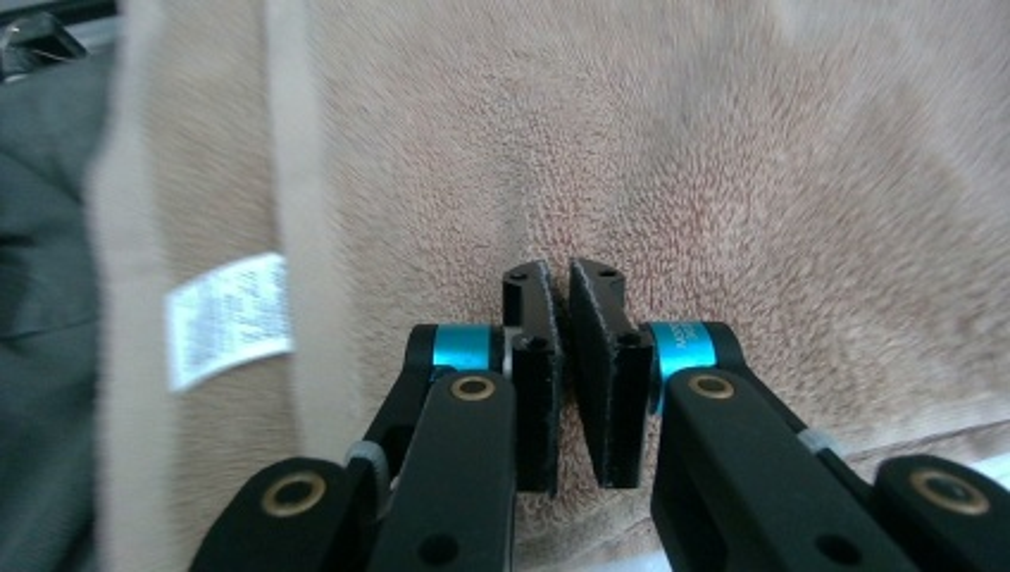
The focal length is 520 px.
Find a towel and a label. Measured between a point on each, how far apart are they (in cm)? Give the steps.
Towel: at (739, 179), depth ≈ 16.5 cm
Label: at (227, 315), depth ≈ 15.0 cm
Offset across the image ≈ 16.1 cm
Depth offset = 16.5 − 15.0 = 1.5 cm
Straight-line distance = √(offset across the image² + depth offset²) = √(16.1² + 1.5²) = 16.2 cm
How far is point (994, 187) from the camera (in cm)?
16.0
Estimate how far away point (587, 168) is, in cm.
17.2
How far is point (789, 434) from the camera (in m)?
0.062
